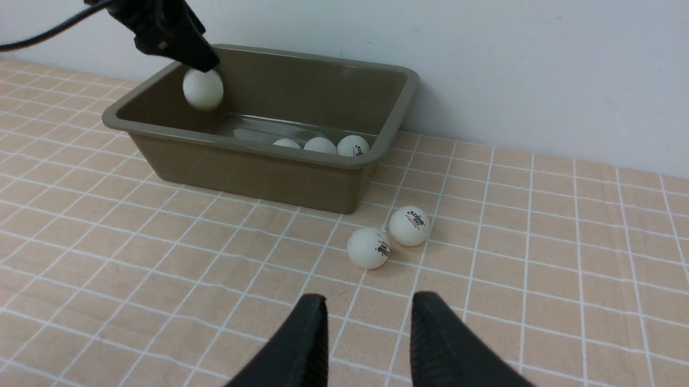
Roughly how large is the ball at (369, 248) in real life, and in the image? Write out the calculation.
Real size: about 4.0 cm
Edge pixels: (346, 248), (389, 248)
Size in pixels = 389 - 346 = 43 px
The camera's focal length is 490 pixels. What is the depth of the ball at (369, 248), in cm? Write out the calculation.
Depth = focal length * real size / size in pixels = 490 * 4.0 / 43 = 45.6 cm
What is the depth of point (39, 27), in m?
0.798
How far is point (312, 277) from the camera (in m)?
0.457
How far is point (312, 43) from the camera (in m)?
0.647
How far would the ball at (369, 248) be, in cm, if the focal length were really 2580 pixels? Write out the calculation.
Depth = focal length * real size / size in pixels = 2580 * 4.0 / 43 = 240.0 cm
